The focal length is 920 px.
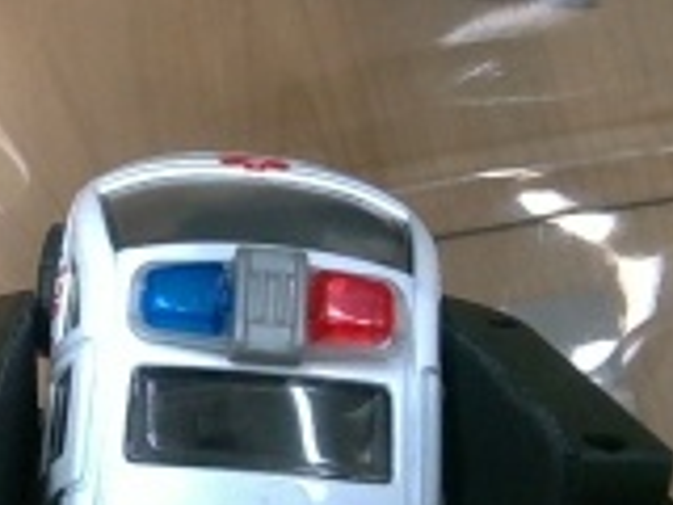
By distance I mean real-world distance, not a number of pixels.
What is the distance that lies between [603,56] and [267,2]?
7.7 cm

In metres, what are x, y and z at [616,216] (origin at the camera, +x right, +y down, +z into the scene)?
(0.059, -0.007, 0.219)

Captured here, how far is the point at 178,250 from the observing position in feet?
0.298

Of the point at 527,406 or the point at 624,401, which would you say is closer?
the point at 527,406

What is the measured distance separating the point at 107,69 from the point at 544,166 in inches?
3.98

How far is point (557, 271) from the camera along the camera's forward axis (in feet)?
0.702

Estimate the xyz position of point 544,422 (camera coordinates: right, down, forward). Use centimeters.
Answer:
(1.7, 1.4, 8.0)

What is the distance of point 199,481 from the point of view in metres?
0.082

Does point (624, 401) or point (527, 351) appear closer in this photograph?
point (527, 351)

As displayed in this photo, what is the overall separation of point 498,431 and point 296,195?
0.104 ft

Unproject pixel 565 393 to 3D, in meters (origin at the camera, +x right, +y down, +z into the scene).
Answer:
(0.019, 0.012, 0.085)

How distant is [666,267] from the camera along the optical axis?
21.8cm

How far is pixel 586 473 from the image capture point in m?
0.075

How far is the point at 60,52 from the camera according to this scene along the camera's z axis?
210mm

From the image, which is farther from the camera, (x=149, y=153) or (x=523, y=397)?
(x=149, y=153)

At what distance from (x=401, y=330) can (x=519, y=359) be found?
0.011 m

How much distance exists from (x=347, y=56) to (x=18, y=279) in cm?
9.1

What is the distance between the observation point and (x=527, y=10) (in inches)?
8.99

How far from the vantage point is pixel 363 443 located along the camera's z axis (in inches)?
3.41

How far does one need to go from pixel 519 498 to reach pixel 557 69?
0.160m

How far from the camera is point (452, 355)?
3.80 inches
